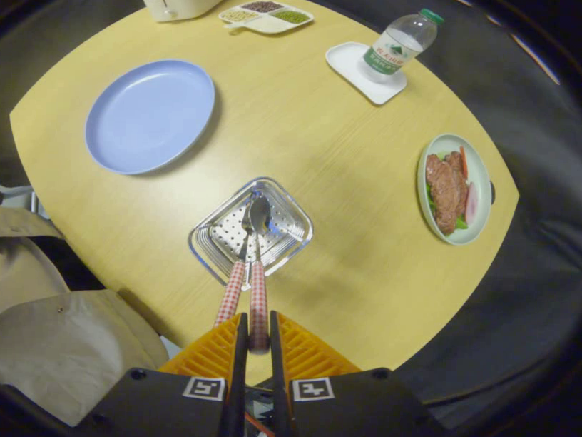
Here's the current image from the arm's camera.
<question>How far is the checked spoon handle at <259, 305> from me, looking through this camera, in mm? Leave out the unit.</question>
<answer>143</answer>
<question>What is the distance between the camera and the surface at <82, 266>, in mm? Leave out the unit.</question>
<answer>275</answer>
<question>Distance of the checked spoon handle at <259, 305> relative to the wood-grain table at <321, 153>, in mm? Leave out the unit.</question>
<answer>253</answer>
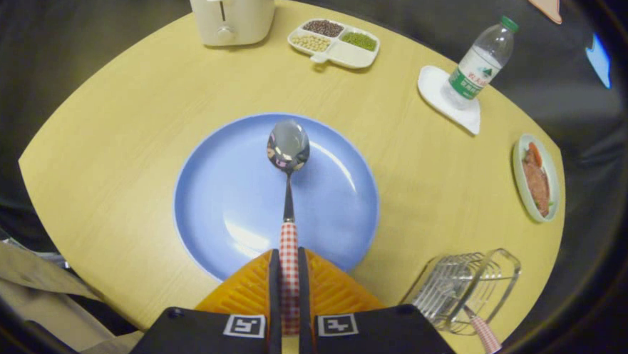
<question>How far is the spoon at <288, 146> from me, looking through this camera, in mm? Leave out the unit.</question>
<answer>203</answer>
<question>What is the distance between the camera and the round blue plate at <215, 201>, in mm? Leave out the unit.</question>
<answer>231</answer>
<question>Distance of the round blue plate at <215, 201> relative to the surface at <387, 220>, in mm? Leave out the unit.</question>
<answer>194</answer>
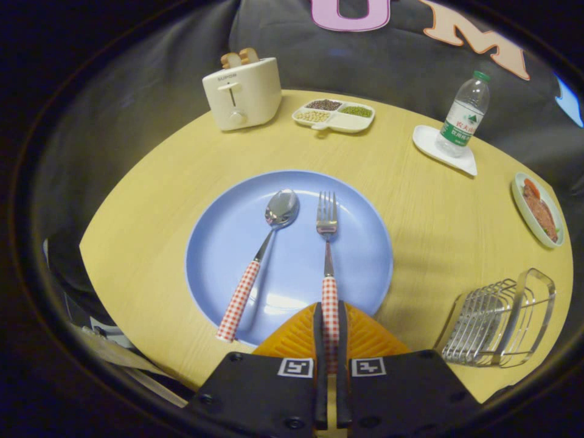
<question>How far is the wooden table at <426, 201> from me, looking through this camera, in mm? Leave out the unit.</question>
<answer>225</answer>
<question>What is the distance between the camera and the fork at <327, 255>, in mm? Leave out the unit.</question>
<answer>177</answer>
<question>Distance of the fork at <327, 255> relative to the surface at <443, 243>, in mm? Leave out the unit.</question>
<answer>150</answer>
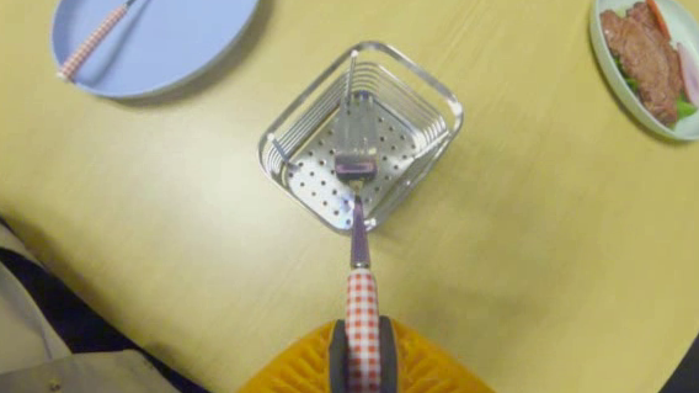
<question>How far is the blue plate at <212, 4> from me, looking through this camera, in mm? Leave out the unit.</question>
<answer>304</answer>
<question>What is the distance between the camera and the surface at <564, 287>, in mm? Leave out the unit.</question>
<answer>311</answer>
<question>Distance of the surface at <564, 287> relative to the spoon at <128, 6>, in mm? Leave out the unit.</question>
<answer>497</answer>
